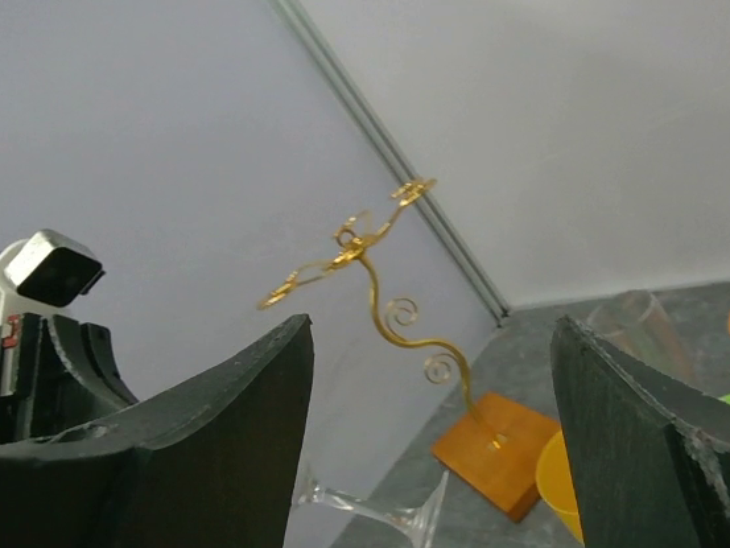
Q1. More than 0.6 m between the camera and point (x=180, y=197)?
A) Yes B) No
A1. A) Yes

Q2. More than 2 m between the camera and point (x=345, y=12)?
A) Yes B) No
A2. B) No

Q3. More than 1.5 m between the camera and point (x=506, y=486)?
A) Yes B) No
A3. B) No

